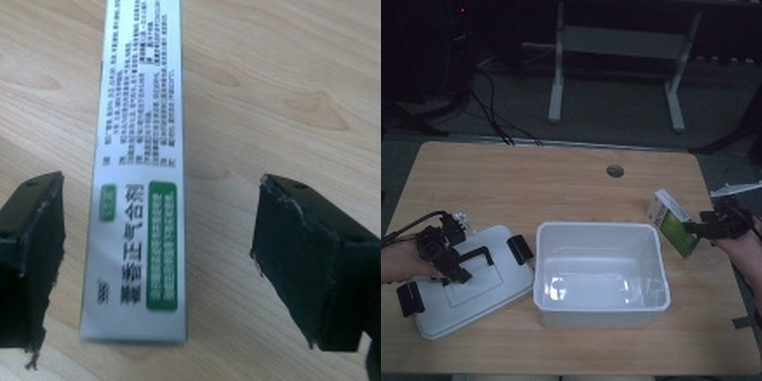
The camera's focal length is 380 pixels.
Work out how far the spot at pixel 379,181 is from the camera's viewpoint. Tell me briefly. About 9.0in from the camera.
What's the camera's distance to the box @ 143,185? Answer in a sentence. The box @ 143,185 sits about 4.3in away.
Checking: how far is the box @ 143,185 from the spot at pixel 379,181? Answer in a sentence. They're about 6.5in apart.
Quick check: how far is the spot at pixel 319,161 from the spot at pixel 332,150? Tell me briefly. 0.4in
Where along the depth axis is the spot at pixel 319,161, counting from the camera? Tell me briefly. About 9.0in.
